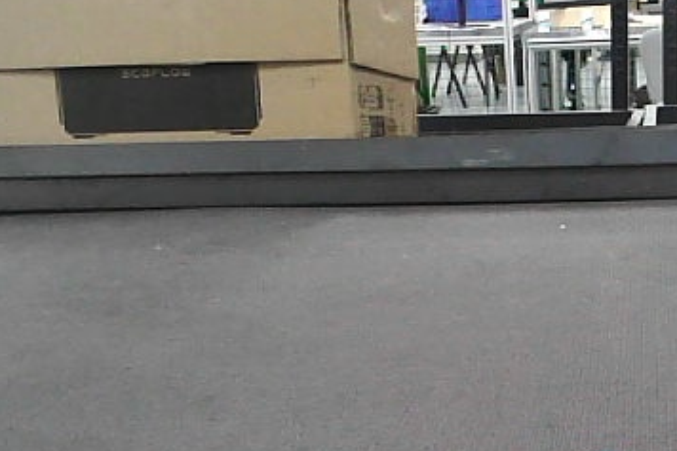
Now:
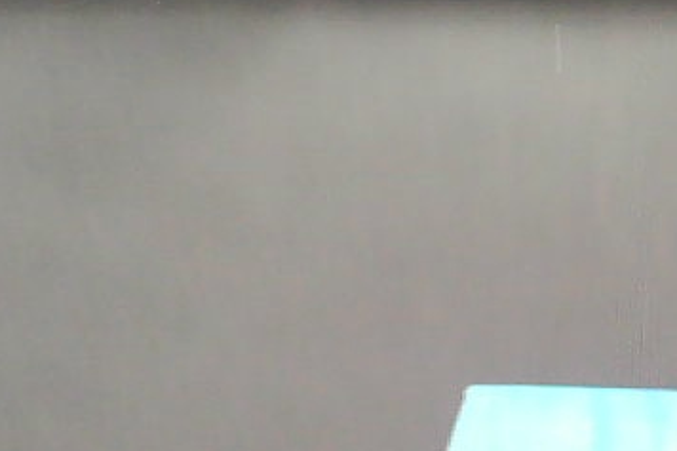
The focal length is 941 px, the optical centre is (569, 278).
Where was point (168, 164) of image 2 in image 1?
[205, 308]
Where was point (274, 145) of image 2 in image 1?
[303, 294]
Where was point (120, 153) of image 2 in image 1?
[163, 302]
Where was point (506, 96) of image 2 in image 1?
[515, 258]
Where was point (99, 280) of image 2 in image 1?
[136, 382]
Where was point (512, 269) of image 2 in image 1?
[517, 365]
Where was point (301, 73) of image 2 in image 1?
[330, 249]
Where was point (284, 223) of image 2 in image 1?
[308, 342]
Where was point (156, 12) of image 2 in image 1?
[204, 215]
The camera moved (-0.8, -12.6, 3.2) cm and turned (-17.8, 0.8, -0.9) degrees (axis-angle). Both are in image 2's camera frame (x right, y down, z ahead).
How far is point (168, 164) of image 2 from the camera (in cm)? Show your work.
Match in image 1: (205, 308)
Lens distortion: small
Without the rotation = (205, 308) rotated by (17.8, -0.8, 0.9) degrees = (176, 2)
Shift in y = 2 − 164 = -162 px
Pixels from centre = 2 − 278 = -276 px
Depth = (focal length × move down − pixels from centre × move ahead) ÷ shift = (941 × (-12.6) − (-276) × 3.2) ÷ (-162) = (-11856.6 − (-883.2)) ÷ (-162) = -10973.4 ÷ (-162) = 67.7 cm
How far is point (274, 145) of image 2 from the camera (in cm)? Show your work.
Match in image 1: (303, 294)
Lens distortion: small
Without the rotation = (303, 294) rotated by (17.8, -0.8, 0.9) degrees = (278, -12)
Shift in y = -12 − 145 = -157 px
Pixels from centre = -12 − 278 = -290 px
Depth = (focal length × move down − pixels from centre × move ahead) ÷ shift = (941 × (-12.6) − (-290) × 3.2) ÷ (-157) = (-11856.6 − (-928)) ÷ (-157) = -10928.6 ÷ (-157) = 69.6 cm
